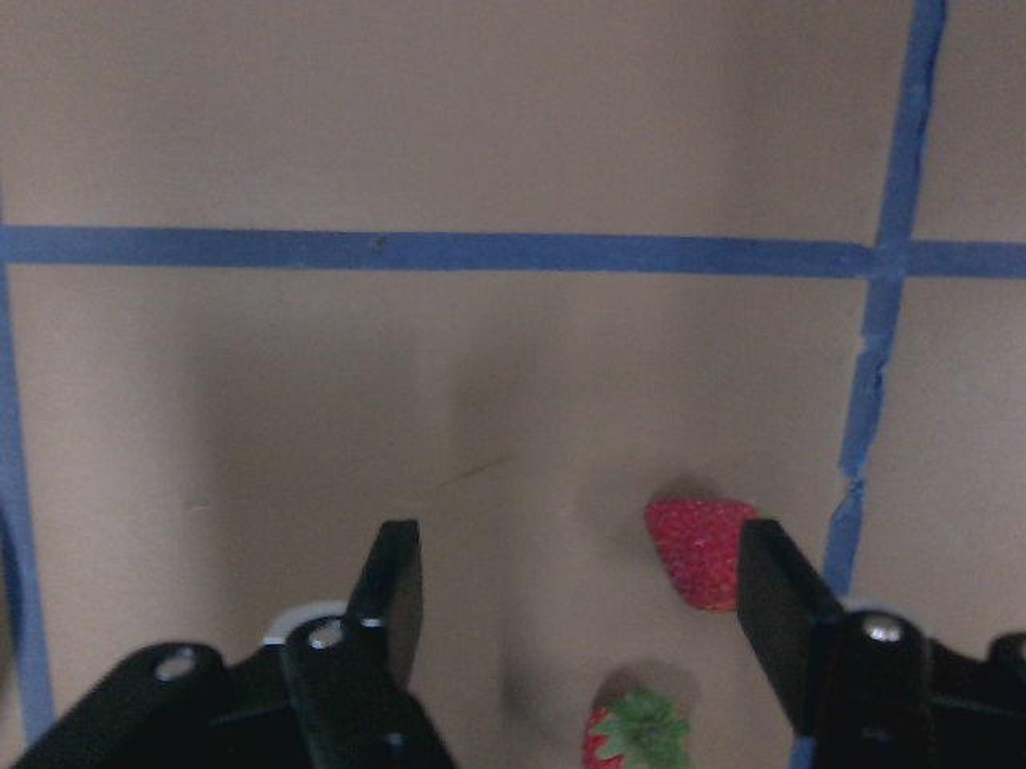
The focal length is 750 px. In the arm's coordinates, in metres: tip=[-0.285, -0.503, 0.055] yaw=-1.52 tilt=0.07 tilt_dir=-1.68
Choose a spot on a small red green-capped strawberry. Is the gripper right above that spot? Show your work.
Small red green-capped strawberry: pixel (638, 732)
Spot straight below the gripper: (557, 476)
Gap right in the image: about 0.022 m
Gap up in the image: about -0.074 m
Image right, in the arm's axes = (cos(yaw), sin(yaw)) = (cos(-1.52), sin(-1.52)) = (0.051, -0.999)
Image up, in the arm's axes = (-sin(yaw), cos(yaw)) = (0.999, 0.051)
Move = gap right * image right + gap up * image up = 0.022 * (0.051, -0.999) + (-0.074) * (0.999, 0.051) = (-0.073, -0.026) m
Target = tip + move = (-0.285, -0.503) + (-0.073, -0.026) = (-0.358, -0.529) m
Length of the move = sqrt((-0.073)^2 + (-0.026)^2) = 0.077 m
Lined up (within 0.02 m)? 0.077 >= 0.02, so no
